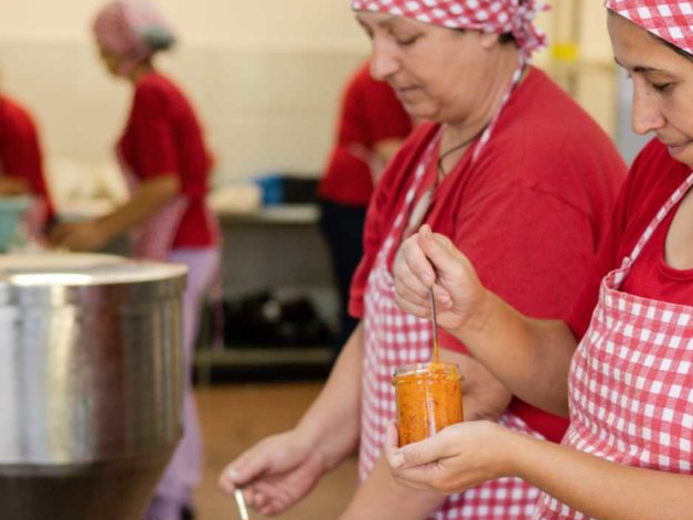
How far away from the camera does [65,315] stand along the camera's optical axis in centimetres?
255

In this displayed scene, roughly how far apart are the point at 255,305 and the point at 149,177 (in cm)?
347

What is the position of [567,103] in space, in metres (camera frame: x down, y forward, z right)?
(-0.21, 2.10, 0.30)

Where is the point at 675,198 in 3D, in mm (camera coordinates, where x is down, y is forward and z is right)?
(-68, 1704, 360)

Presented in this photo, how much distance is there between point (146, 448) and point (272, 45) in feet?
20.2

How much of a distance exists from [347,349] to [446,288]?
0.62 m

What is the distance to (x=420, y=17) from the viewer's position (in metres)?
2.02

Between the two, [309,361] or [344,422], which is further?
[309,361]

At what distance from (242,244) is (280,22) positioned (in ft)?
4.09

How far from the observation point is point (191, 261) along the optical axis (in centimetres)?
497

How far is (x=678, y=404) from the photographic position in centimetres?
157

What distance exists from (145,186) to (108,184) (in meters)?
3.42

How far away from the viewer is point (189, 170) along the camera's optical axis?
485cm

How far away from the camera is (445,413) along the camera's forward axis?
1.55 m

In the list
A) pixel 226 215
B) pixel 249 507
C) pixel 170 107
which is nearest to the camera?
pixel 249 507

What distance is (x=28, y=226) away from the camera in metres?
5.40

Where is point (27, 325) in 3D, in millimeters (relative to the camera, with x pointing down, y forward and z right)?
(105, 2532, -513)

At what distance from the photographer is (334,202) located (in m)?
5.76

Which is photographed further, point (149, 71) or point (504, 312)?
point (149, 71)

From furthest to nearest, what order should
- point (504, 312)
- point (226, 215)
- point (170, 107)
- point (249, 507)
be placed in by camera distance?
point (226, 215), point (170, 107), point (249, 507), point (504, 312)

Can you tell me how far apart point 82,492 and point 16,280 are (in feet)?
1.23

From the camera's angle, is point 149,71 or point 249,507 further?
point 149,71

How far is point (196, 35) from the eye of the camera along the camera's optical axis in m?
8.56
